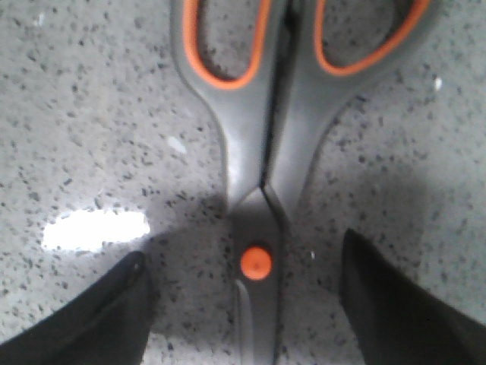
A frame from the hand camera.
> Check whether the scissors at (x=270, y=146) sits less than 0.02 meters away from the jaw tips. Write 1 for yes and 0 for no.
0
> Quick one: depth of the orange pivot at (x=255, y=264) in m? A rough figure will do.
It's about 0.12 meters away.
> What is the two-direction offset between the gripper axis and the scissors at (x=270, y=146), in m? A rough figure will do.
The gripper should go 0.01 meters right and 0.04 meters up.
